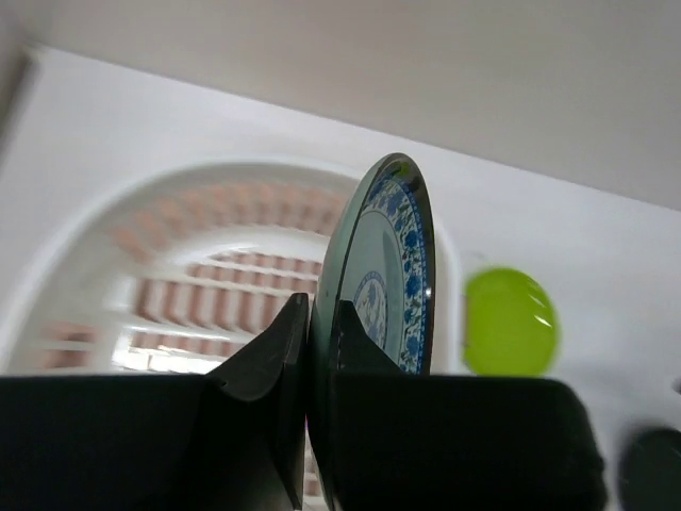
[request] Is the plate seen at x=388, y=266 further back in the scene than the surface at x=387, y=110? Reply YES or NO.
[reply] NO
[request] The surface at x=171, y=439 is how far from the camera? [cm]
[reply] About 3.3 cm
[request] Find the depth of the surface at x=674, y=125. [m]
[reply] About 0.469 m
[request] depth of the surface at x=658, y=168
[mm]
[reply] About 558 mm
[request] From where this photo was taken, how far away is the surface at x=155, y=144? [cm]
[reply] About 48.7 cm
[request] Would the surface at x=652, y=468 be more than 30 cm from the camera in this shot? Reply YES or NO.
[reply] YES
